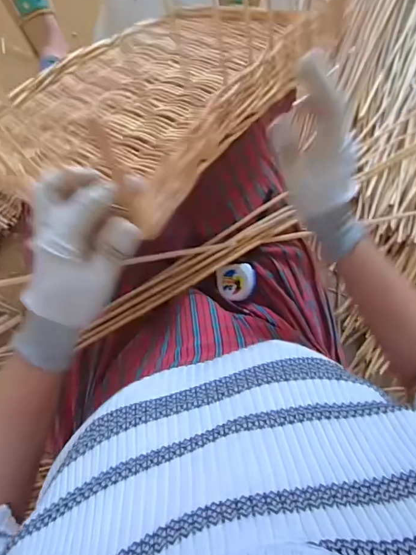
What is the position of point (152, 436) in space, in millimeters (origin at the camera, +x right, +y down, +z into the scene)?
(-38, 110, 271)

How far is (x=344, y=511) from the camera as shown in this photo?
0.659 ft

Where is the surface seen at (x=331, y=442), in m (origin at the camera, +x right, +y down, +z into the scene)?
(0.078, 0.103, 0.242)

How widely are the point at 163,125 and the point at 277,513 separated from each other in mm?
439

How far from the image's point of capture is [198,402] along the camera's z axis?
0.949ft

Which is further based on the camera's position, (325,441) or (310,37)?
(310,37)

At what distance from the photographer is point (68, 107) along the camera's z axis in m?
0.554

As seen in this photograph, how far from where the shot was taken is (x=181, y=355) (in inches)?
16.68

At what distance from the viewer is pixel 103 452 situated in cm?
27.2

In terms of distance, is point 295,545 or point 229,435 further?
point 229,435

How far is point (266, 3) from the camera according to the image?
0.854 metres

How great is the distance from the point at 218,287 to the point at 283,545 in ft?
1.192

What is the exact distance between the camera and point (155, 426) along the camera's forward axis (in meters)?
0.278

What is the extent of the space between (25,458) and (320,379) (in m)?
0.300

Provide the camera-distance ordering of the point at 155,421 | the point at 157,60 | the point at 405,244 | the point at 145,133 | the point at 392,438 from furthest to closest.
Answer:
1. the point at 405,244
2. the point at 157,60
3. the point at 145,133
4. the point at 155,421
5. the point at 392,438

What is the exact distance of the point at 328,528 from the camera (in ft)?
0.634

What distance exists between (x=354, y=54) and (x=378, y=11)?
0.429ft

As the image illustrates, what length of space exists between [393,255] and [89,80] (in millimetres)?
761

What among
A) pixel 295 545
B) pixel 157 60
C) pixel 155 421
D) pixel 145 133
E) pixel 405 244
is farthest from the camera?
pixel 405 244

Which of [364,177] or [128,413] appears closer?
[128,413]

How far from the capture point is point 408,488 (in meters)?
0.210

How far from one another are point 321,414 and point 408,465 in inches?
2.28

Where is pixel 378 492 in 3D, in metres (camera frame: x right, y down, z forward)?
(0.093, 0.117, 0.209)
